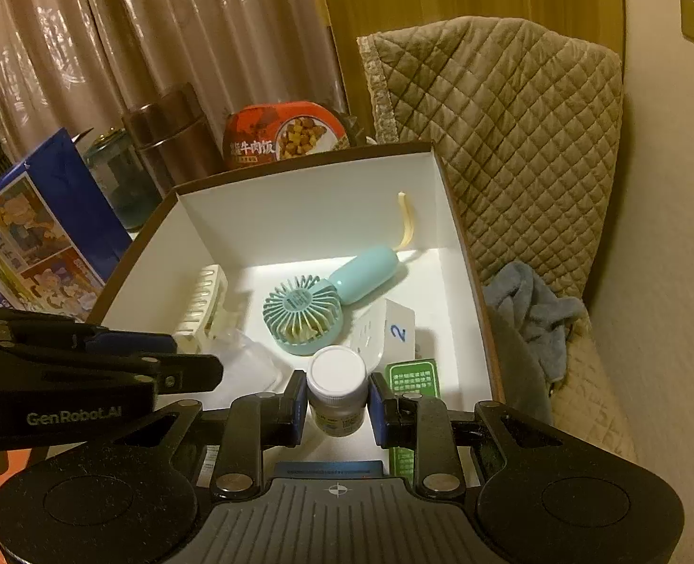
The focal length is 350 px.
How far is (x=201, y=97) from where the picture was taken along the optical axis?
1.20 m

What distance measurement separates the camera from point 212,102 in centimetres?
120.5

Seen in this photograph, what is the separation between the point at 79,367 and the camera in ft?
0.30

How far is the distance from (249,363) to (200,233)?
14.7 cm

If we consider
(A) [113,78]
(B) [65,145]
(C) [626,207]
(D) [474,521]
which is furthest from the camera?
(A) [113,78]

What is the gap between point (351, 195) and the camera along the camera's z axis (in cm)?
30.3

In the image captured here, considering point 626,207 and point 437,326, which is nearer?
point 437,326

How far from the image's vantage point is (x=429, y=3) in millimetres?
365

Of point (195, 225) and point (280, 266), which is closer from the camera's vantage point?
point (195, 225)

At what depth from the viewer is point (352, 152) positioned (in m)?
0.28

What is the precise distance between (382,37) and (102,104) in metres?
1.40

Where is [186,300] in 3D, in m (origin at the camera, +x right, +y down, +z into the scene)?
(-0.147, 0.016, 0.300)

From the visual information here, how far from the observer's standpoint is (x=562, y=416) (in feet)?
1.57

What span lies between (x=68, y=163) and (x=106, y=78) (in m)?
1.23

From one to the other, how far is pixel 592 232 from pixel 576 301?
5.15 inches

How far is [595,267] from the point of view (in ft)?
2.15

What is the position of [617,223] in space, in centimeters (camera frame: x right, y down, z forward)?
(54.2, -12.3, 55.2)

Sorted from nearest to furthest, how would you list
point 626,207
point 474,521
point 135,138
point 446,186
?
point 474,521 → point 446,186 → point 135,138 → point 626,207

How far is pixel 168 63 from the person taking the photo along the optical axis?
1053 mm

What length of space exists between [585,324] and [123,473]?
739 millimetres

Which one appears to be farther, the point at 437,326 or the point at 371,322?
the point at 437,326

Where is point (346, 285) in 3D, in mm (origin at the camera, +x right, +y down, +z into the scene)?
(-1, 3, 293)

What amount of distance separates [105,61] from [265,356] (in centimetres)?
146.5
